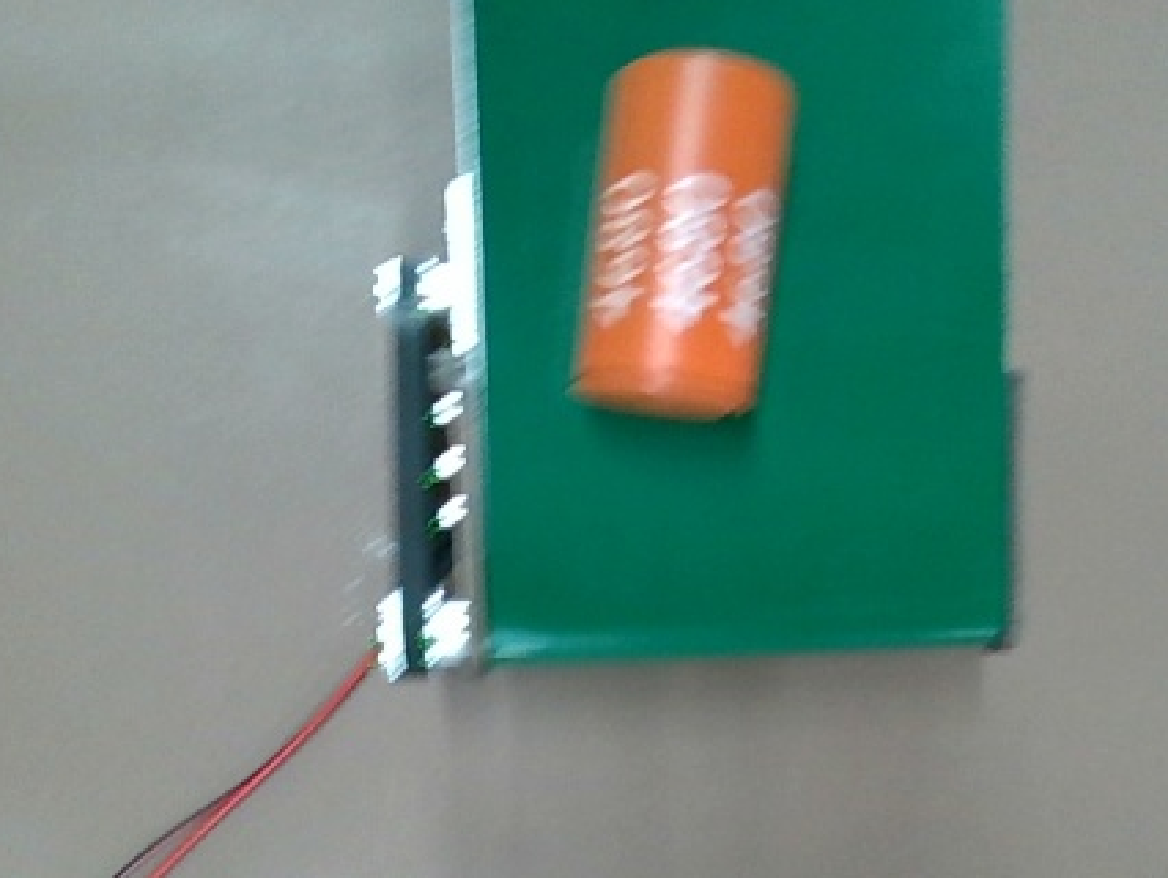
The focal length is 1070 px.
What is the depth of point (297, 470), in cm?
35.6
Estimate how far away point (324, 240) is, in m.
0.350
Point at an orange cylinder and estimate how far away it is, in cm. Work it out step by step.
Position in the image: (684, 237)
Edges: (662, 414), (709, 50)
Apparent span = √((709 - 662)² + (414 - 50)²) = 367 px
True span ≈ 9.3 cm
Depth = focal length · true span / apparent span = 1070 · 9.3 / 367 = 27.1 cm
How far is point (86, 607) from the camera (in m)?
0.355
